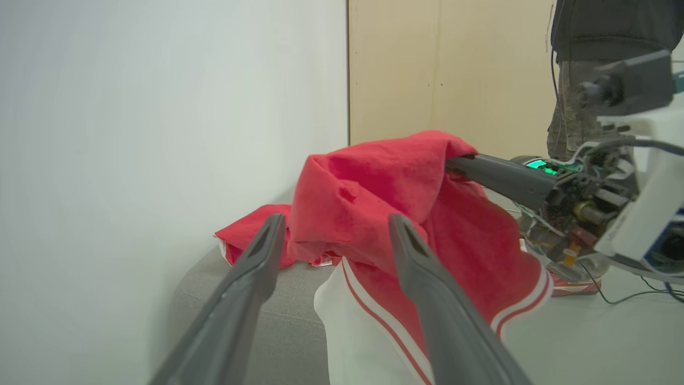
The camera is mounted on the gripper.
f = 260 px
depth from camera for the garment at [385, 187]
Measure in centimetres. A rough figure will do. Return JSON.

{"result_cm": 15}

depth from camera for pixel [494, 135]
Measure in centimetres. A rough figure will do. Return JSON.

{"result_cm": 171}

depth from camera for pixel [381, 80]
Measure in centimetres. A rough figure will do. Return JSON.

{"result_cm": 174}

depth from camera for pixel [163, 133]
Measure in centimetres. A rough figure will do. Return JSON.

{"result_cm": 54}

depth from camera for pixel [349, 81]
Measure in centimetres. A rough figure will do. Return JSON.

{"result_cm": 175}

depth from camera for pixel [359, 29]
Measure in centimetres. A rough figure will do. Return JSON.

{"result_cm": 167}

